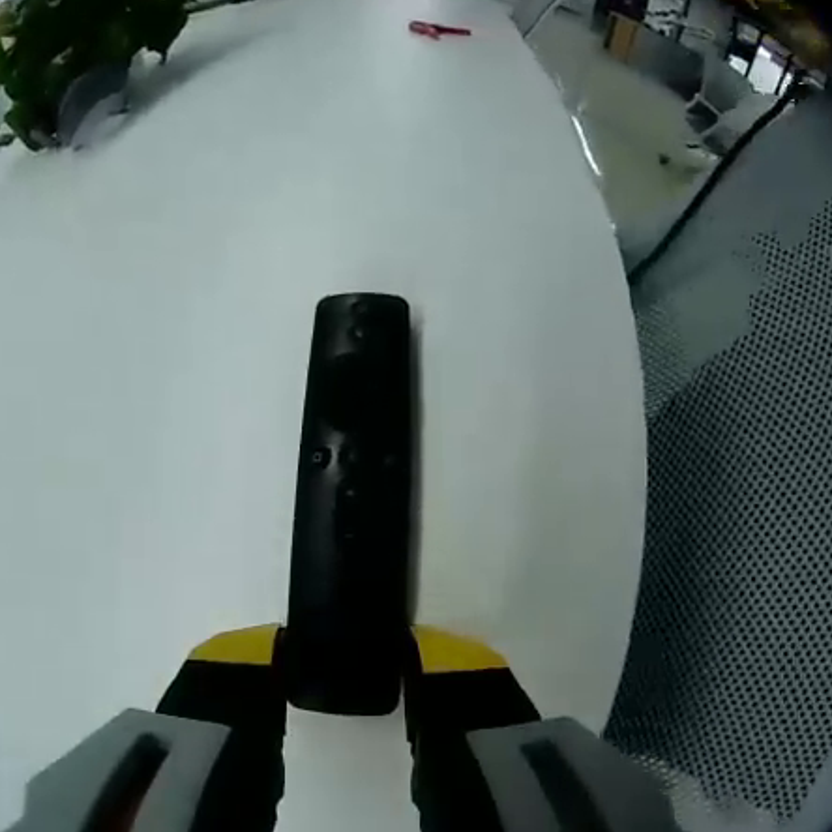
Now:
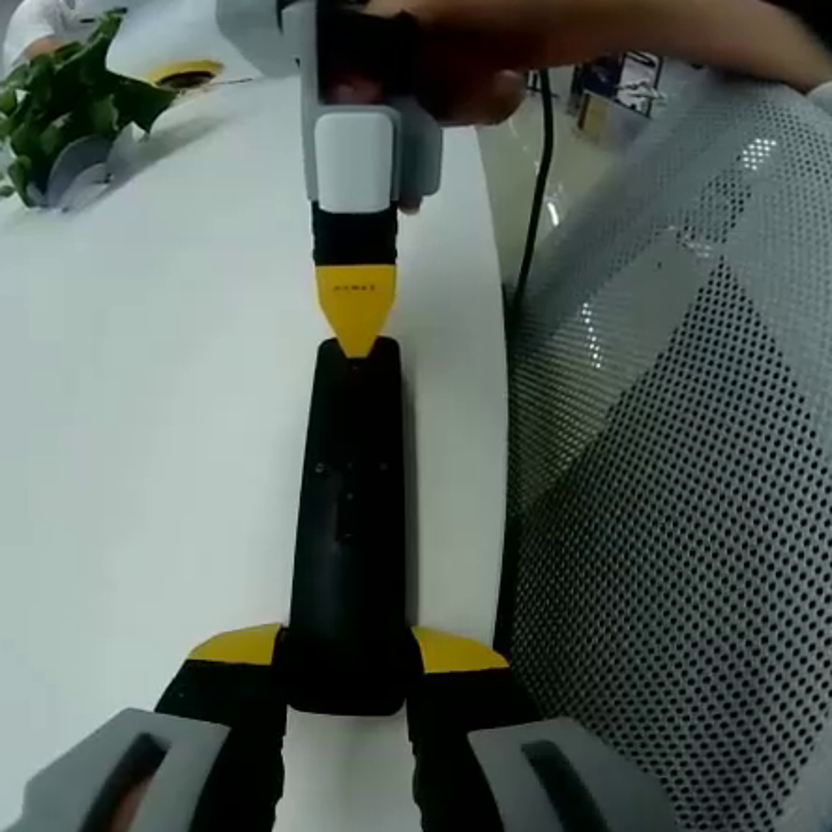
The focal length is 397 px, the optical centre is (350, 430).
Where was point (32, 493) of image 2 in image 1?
[112, 496]
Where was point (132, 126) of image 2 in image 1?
[143, 52]
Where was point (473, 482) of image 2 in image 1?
[618, 464]
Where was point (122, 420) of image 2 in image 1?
[219, 397]
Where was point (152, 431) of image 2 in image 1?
[264, 410]
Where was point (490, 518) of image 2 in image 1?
[633, 500]
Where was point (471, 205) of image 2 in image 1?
[560, 141]
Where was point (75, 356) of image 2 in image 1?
[134, 317]
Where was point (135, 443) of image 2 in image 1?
[244, 426]
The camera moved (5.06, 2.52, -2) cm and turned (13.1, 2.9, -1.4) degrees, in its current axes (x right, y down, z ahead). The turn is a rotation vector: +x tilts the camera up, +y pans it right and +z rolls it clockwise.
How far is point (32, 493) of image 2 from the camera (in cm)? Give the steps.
Match in image 1: (112, 496)
Lens distortion: too large to triangulate
Depth by eye ≈ 15.0 cm
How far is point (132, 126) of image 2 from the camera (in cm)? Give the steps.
Match in image 1: (143, 52)
Lens distortion: too large to triangulate
Depth by eye ≈ 39.6 cm
